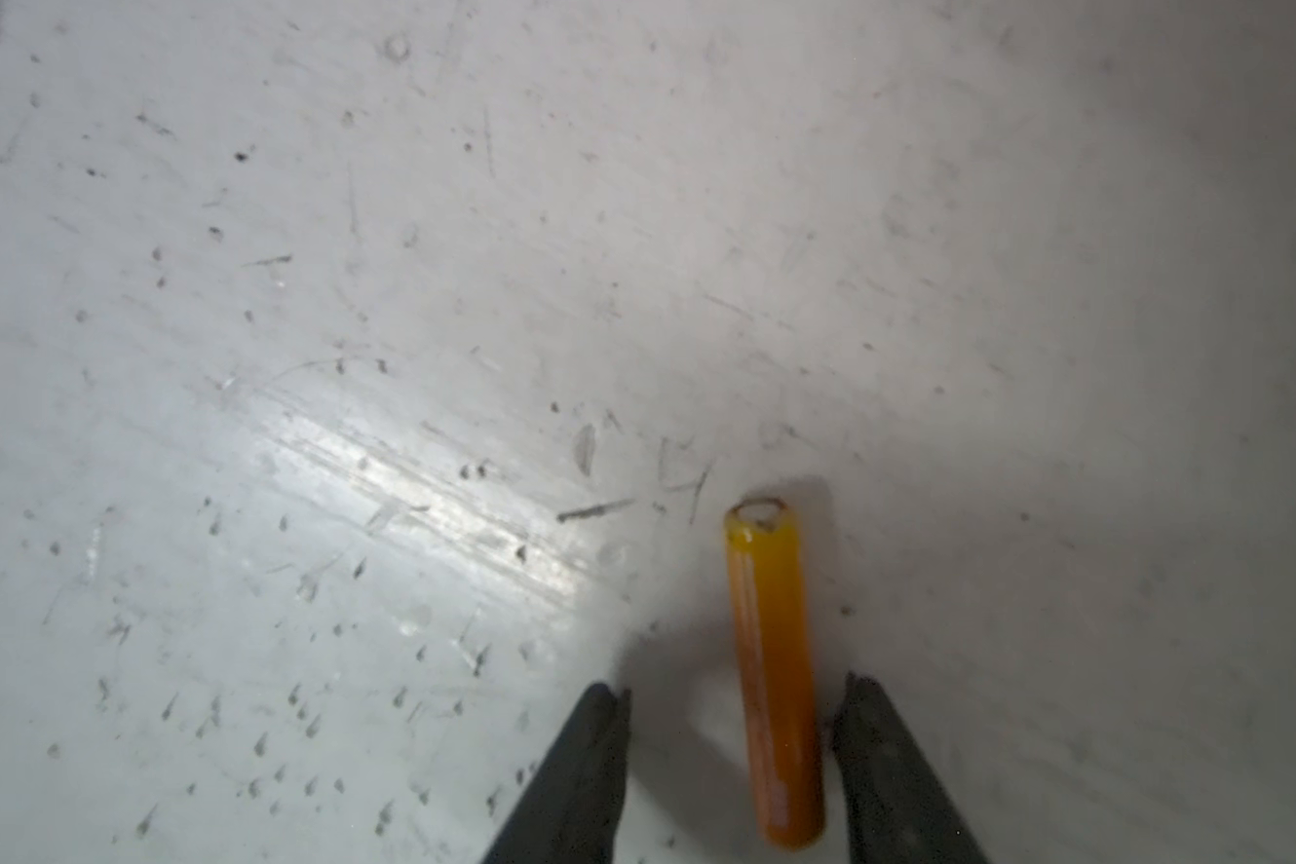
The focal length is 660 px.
(1) What's the depth to the small slim orange cylindrical battery? Roughly is fine.
Solution: about 9 centimetres
(2) how long is the small slim orange cylindrical battery actually, not in the image
Roughly is fine.
Solution: about 5 centimetres
